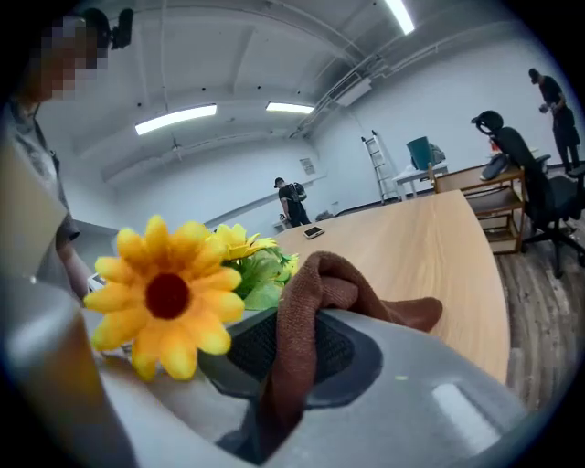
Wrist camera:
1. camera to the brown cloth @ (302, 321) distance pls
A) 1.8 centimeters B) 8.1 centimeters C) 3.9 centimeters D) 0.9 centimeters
B
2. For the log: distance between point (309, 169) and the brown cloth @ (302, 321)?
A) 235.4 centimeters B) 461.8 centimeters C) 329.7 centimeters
B
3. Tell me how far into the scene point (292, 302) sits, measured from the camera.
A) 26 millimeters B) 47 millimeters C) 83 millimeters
C
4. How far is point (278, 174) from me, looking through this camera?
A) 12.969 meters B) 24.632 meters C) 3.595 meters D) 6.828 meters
C
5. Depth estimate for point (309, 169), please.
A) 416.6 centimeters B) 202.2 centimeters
A
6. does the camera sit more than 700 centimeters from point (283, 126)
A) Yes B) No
B
